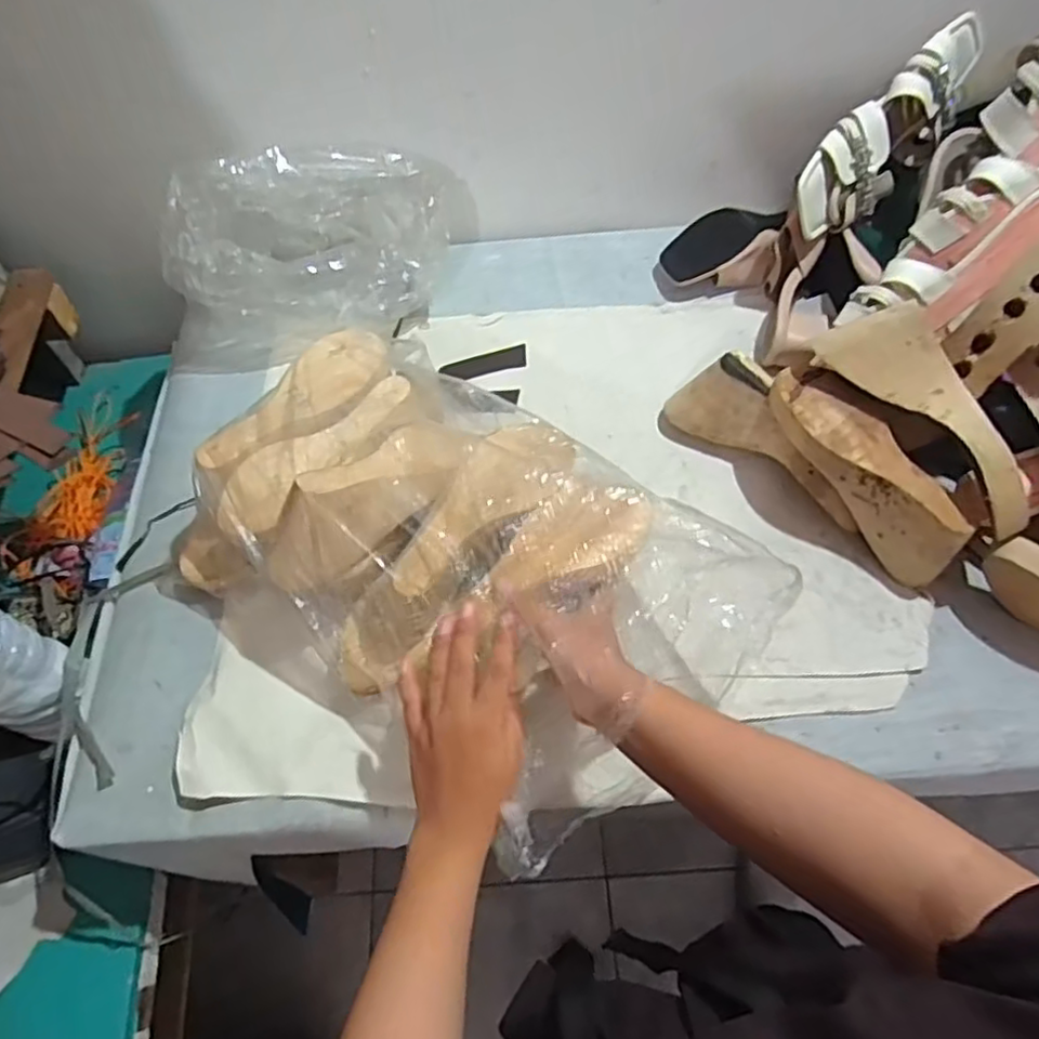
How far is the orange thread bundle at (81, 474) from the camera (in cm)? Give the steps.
Endpoints: (129, 415), (55, 545)
True span ≈ 19.1 cm
Apparent span = √((129 − 55)² + (545 − 415)²) = 150 px
Focal length ≈ 700 px
Distance from the camera = focal length × true span / apparent span = 700 × 19.1 / 150 = 89.1 cm
